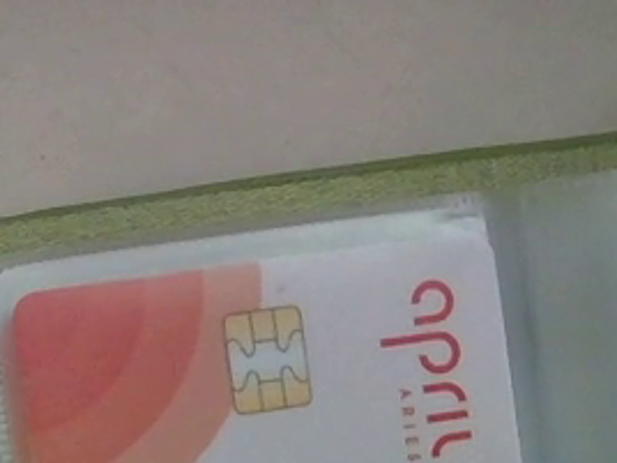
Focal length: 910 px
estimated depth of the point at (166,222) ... 0.107m.
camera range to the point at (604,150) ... 0.118m.
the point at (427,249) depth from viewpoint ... 0.105m.
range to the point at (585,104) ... 0.120m.
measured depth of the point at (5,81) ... 0.108m.
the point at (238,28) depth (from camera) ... 0.113m.
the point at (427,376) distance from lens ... 0.104m.
